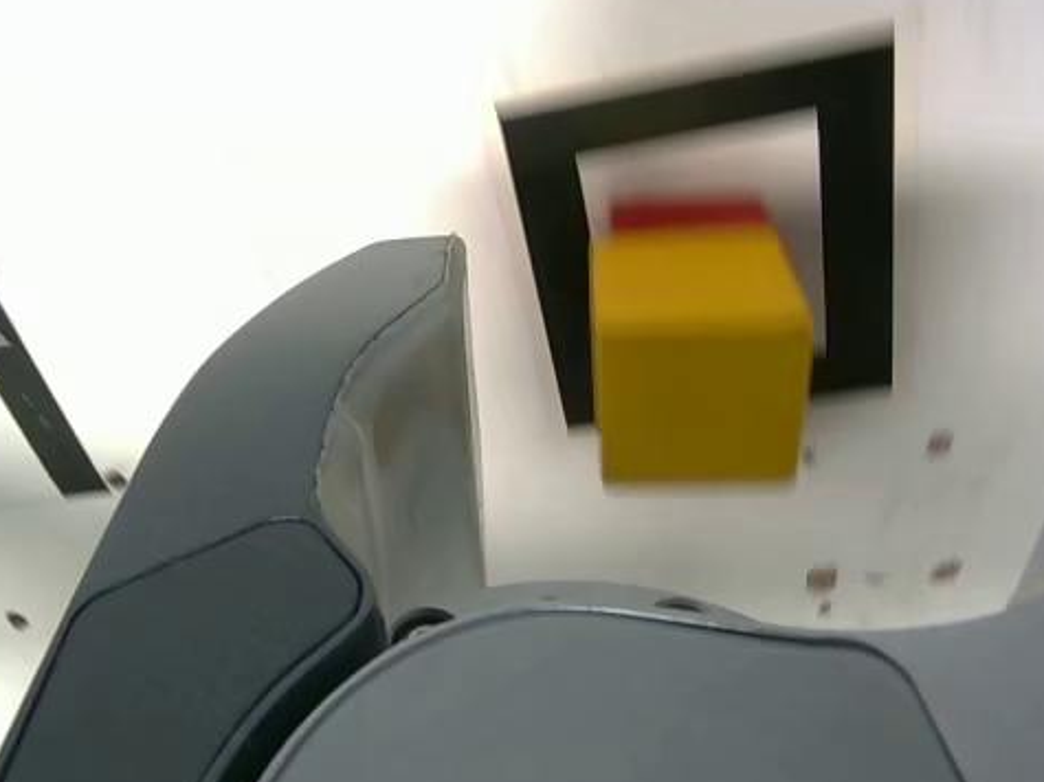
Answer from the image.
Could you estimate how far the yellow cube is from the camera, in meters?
Its depth is about 0.184 m.
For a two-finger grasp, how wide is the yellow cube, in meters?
Roughly 0.046 m.
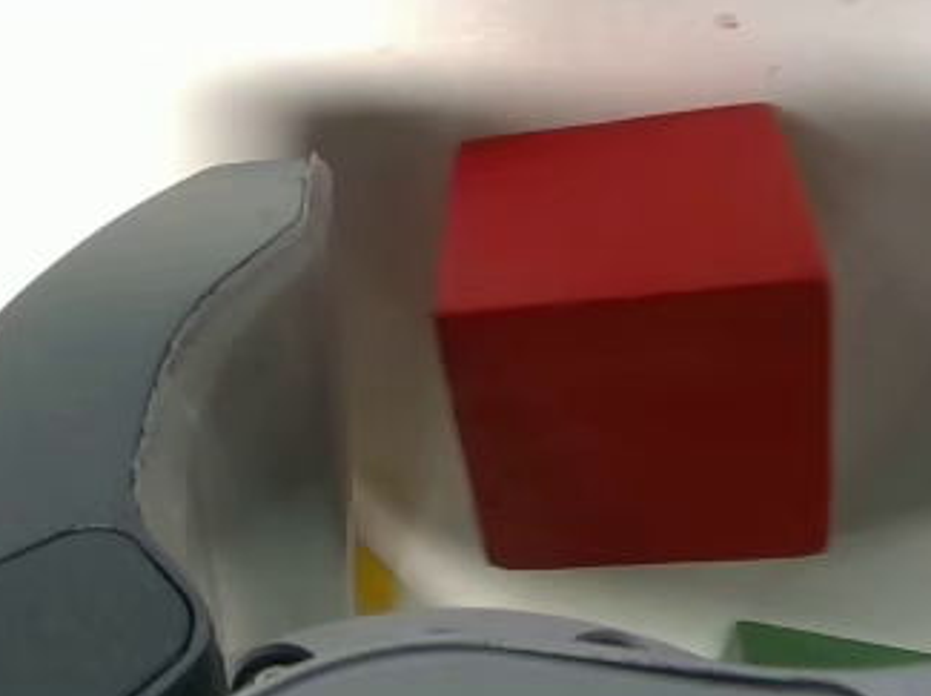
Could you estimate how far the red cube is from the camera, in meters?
Its depth is about 0.116 m.
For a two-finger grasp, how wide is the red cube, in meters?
Roughly 0.038 m.
